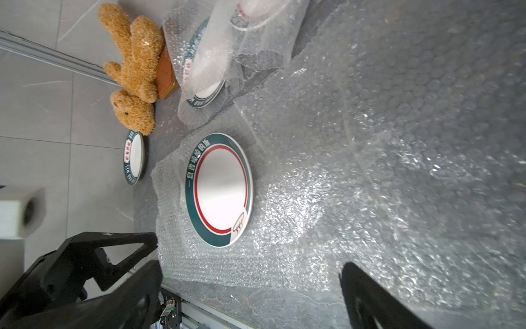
Which vertical way does the arm shift, in its camera's picture, to aim straight at the bubble wrap sheet at 380,134?
up
What's the approach distance from the fingertips to the plate at 218,186?
10.1 in
How far does the TCP still need to travel forward to reach the level of the bubble wrap sheet at 380,134?
5.3 in
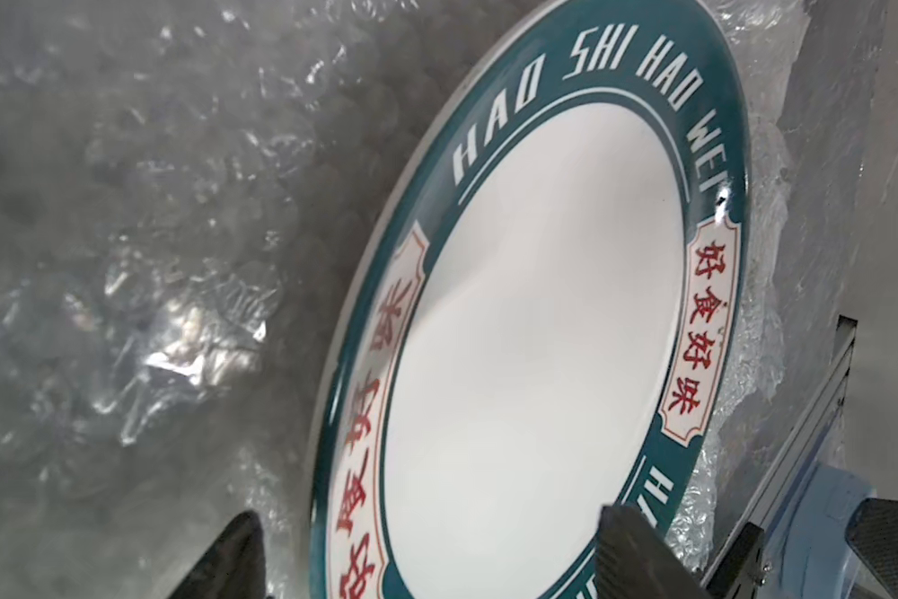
What's the approach distance from the fingertips to the plate at 532,343?
2.4 in
